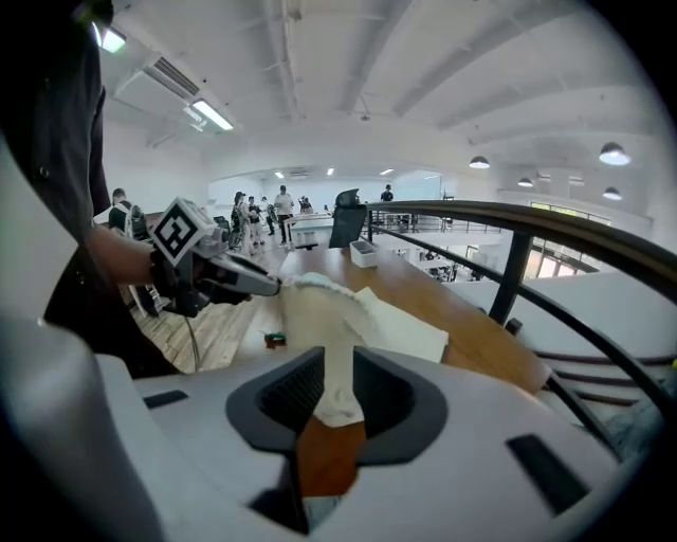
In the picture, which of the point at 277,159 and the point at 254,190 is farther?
the point at 254,190

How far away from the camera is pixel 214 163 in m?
3.21

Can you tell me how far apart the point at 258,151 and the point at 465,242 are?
23.296ft

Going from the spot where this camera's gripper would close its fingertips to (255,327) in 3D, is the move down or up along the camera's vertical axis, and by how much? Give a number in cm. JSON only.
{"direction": "down", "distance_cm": 8.9}

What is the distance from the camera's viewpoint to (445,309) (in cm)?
37.0

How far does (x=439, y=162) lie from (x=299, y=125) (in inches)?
160.78

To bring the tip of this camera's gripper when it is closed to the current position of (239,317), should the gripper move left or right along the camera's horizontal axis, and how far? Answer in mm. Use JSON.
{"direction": "left", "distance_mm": 1081}

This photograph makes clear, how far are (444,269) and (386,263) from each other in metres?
5.42

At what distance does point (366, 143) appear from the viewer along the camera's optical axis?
352.9 centimetres

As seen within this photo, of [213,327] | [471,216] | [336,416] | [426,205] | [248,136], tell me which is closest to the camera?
[336,416]

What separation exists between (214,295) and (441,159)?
5876 mm

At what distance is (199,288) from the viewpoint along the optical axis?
186 mm

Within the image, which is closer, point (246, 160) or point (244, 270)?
point (244, 270)

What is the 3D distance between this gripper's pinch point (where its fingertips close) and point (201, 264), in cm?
20.7

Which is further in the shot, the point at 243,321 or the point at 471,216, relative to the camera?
the point at 243,321

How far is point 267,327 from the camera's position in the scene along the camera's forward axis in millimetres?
343

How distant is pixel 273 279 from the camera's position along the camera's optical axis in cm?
22.4

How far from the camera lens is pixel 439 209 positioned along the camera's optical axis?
60.5cm

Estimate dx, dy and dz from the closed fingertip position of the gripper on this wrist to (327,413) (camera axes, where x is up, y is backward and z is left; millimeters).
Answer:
(-148, -69, 7)

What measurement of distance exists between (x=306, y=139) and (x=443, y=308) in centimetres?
459.6

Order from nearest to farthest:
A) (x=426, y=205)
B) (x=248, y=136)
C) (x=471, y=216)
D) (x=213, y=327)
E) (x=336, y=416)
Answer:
(x=336, y=416), (x=471, y=216), (x=426, y=205), (x=213, y=327), (x=248, y=136)

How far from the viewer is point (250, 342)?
0.986 feet

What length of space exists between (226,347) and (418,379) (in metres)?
1.64

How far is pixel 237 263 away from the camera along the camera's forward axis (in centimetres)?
23.2

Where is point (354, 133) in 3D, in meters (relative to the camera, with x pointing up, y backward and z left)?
(3.456, -3.387, -0.444)

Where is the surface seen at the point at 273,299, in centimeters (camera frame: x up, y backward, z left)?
(-9.3, -45.4, 19.2)

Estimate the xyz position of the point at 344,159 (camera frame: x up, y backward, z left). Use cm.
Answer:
(283.5, -368.9, -17.4)
